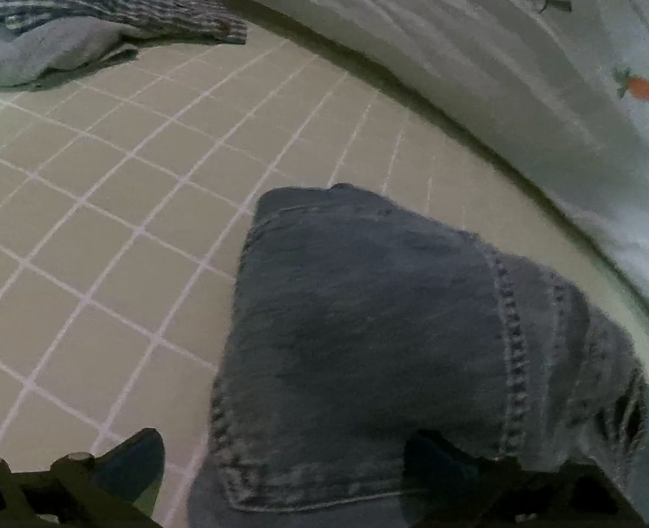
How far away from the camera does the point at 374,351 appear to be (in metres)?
0.14

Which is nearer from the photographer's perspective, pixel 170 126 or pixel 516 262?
pixel 516 262

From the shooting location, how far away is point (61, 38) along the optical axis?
0.21m

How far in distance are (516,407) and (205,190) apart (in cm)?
19.1

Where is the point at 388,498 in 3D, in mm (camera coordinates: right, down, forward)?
(24, 80, 121)

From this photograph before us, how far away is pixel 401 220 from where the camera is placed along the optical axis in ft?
0.58

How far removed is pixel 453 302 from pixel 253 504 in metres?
0.10

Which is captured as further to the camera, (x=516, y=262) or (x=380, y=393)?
(x=516, y=262)

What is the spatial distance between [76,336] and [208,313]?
6.1 cm

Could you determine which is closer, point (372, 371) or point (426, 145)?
point (372, 371)

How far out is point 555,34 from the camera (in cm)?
28.3

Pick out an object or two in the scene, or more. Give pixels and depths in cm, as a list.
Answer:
- folded jeans [374, 334]: 13.8 cm
- carrot-print quilt [531, 79]: 33.1 cm
- sheet [34, 246]: 15.5 cm

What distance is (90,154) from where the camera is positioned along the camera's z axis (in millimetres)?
200

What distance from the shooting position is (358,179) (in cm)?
28.9

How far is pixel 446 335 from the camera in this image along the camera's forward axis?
0.14 meters

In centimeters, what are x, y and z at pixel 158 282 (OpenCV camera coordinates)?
(-7.7, 0.7, 17.6)

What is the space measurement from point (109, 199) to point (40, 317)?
75 millimetres

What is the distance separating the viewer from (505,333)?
148 mm
